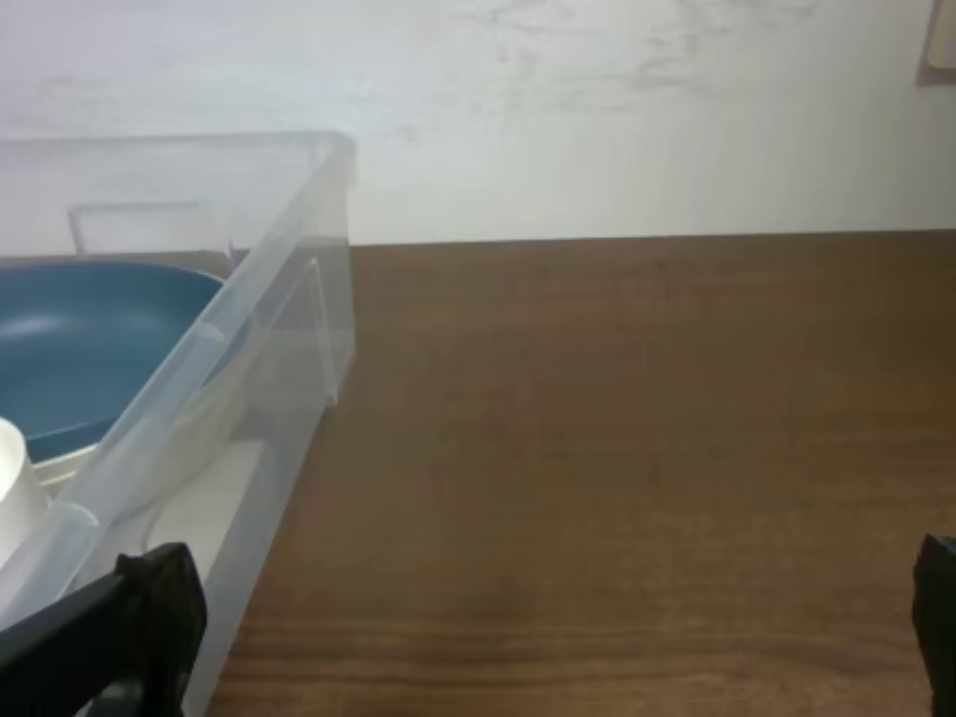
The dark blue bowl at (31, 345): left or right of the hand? left
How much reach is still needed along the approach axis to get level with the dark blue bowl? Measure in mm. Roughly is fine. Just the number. 289
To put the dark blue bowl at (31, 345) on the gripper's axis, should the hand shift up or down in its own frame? down
